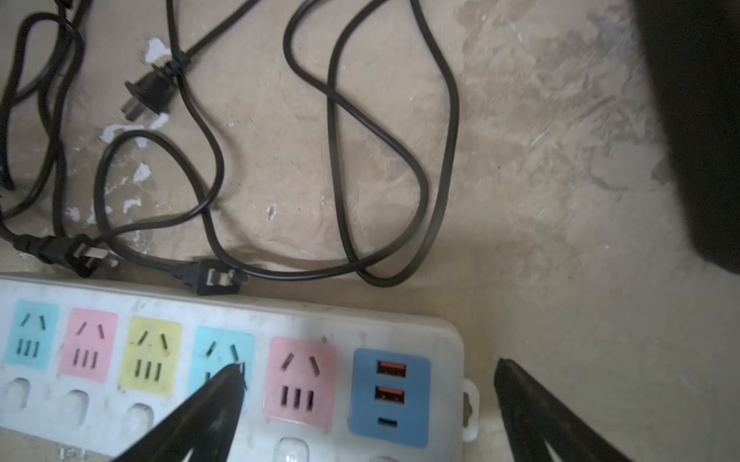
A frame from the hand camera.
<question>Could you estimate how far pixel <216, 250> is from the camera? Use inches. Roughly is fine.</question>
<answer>6</answer>
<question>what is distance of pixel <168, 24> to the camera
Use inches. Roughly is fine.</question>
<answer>8</answer>
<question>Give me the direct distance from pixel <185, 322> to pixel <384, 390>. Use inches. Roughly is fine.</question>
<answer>4</answer>
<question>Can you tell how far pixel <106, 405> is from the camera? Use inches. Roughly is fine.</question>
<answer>5</answer>
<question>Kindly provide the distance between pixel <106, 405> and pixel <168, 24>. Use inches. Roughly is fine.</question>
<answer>10</answer>
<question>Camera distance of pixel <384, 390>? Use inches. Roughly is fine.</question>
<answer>5</answer>
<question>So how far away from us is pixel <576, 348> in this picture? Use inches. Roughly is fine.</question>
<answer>5</answer>
